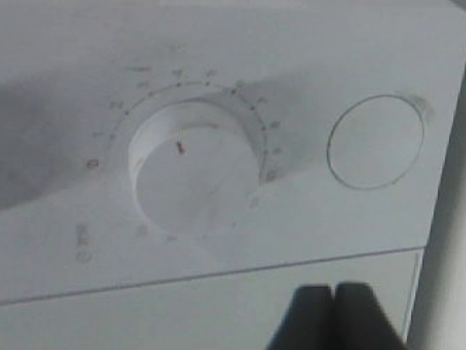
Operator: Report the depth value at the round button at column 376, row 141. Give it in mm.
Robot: Looks like 234 mm.
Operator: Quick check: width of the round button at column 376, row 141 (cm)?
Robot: About 3.5 cm across.
